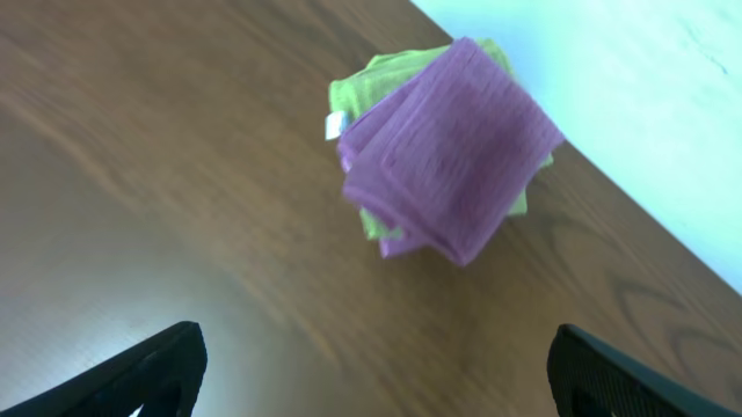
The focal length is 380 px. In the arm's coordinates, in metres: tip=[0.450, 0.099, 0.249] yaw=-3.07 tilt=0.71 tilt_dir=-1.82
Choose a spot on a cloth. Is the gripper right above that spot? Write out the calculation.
Cloth: pixel (446, 148)
Spot straight below the gripper: (297, 303)
Gap right in the picture ≈ 0.095 m
Gap up in the picture ≈ 0.116 m
Picture right, in the arm's axes = (cos(yaw), sin(yaw)) = (cos(-3.07), sin(-3.07)) = (-0.997, -0.072)
Picture up, in the arm's axes = (-sin(yaw), cos(yaw)) = (0.072, -0.997)
Move = gap right · picture right + gap up · picture up = 0.095 · (-0.997, -0.072) + 0.116 · (0.072, -0.997) = (-0.086, -0.122) m
New position = tip + move = (0.450, 0.099) + (-0.086, -0.122) = (0.364, -0.023) m
Length of the move = √((-0.086)² + (-0.122)²) = 0.149 m
Lined up (within 0.02 m)? 0.149 ≥ 0.02, so no
